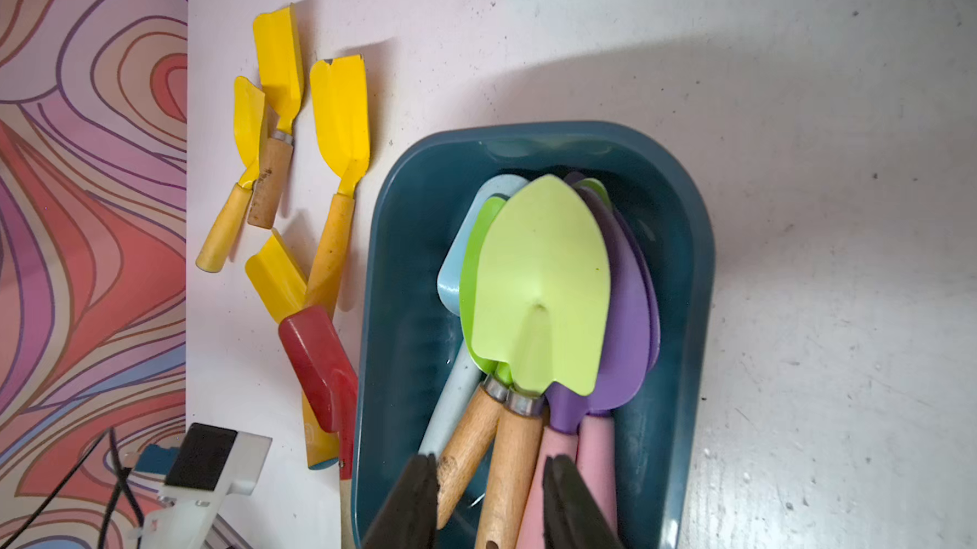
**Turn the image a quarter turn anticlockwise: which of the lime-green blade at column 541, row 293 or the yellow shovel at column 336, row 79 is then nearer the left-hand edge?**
the yellow shovel

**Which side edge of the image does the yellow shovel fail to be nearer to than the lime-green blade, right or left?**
right

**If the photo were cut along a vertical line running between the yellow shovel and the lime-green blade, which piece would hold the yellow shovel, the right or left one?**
left

